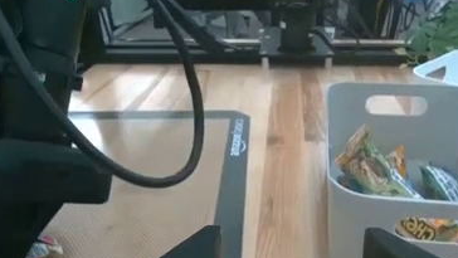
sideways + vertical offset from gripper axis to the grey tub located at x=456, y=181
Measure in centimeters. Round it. It's 16cm right and 8cm down in the gripper's frame.
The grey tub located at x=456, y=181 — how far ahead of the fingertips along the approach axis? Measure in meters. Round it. Roughly 0.23m.
